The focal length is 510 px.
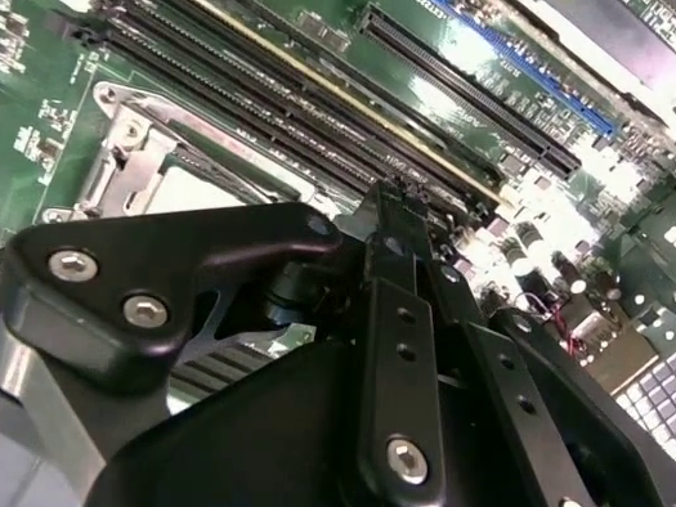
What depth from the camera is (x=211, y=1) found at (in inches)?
6.08

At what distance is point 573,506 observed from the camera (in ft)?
0.22

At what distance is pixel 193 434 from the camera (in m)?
0.06

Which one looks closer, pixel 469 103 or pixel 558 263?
pixel 469 103

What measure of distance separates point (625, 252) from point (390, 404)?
0.17 meters

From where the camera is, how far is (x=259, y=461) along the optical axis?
6.4 centimetres

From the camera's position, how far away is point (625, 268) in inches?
7.93

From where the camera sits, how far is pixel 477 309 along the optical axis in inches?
4.51

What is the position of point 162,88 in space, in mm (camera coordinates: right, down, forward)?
(-58, -55, 170)

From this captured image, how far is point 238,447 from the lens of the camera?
0.210 ft

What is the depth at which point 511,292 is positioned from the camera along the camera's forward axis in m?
0.21

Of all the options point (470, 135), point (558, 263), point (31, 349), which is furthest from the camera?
point (558, 263)

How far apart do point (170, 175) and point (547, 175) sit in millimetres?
136

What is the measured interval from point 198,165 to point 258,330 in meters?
0.09

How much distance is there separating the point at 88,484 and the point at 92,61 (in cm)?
14.4

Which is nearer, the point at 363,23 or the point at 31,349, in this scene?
the point at 31,349

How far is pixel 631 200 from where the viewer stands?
0.619 feet

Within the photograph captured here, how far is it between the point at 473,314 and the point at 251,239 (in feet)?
0.17

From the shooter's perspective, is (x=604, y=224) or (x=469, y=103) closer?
(x=469, y=103)

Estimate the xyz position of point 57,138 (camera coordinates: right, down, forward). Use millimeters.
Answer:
(-98, -41, 180)

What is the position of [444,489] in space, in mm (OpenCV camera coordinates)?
(13, 29, 63)

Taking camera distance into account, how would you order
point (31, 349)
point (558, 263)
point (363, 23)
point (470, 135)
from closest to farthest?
point (31, 349)
point (363, 23)
point (470, 135)
point (558, 263)

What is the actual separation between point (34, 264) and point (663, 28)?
186mm
